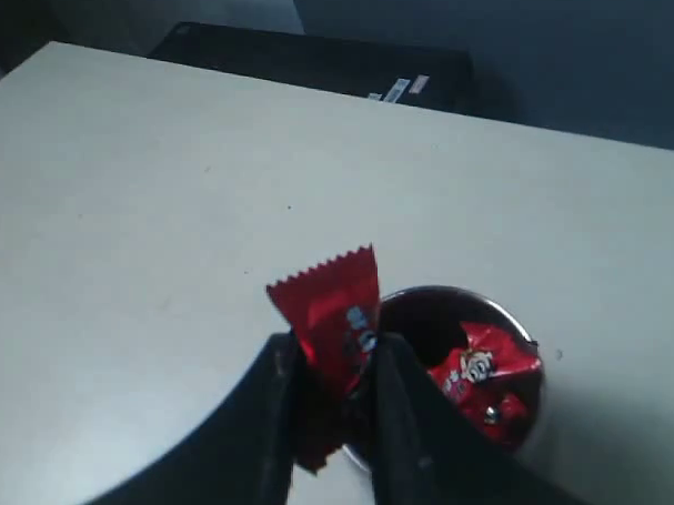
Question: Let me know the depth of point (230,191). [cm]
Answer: 37.4 cm

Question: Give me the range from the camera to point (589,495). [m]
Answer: 0.207 m

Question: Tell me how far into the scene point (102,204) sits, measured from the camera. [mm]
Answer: 403 mm

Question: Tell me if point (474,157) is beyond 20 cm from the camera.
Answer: Yes

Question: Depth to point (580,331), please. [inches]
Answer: 9.7 in

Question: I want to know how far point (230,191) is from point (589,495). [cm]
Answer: 26.9 cm

